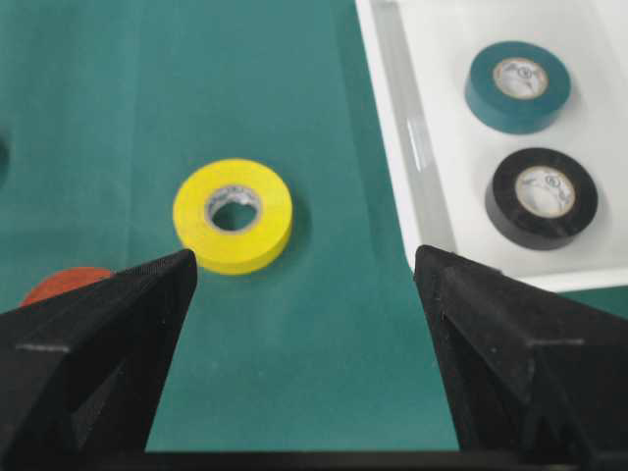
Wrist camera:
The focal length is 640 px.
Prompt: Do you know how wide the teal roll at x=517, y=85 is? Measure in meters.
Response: 0.066 meters

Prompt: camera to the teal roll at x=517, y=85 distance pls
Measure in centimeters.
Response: 44.2 centimeters

